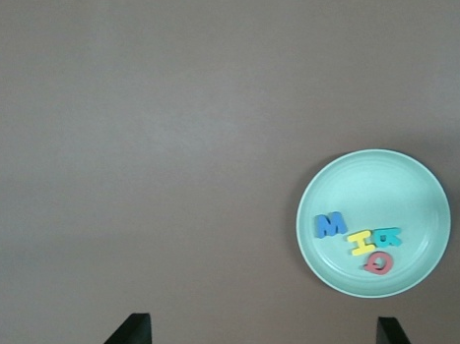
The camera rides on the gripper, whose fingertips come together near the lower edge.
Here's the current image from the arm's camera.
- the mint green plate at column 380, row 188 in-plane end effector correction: 133 millimeters to the right and 37 millimeters up.
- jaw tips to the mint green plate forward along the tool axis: 351 millimeters.
